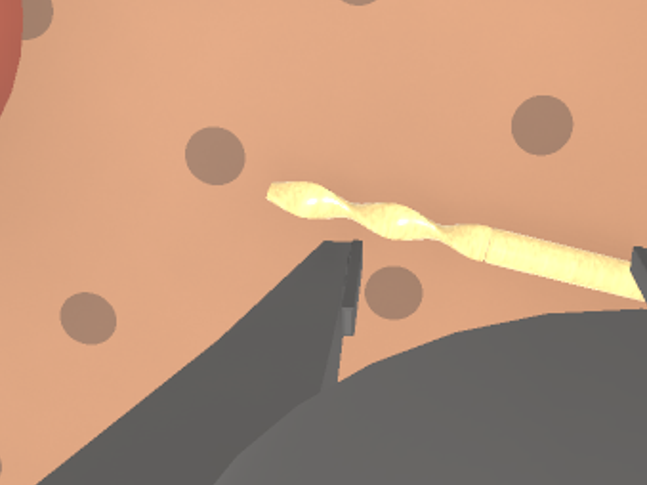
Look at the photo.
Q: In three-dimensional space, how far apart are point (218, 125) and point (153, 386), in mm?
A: Around 61 mm.
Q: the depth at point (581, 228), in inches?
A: The camera is 6.6 in from point (581, 228).
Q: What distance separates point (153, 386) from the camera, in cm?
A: It's roughly 19.1 cm from the lens.
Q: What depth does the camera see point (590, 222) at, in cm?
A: Estimated at 16.8 cm.
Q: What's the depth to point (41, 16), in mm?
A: About 166 mm from the camera.
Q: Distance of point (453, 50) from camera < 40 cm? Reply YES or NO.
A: YES
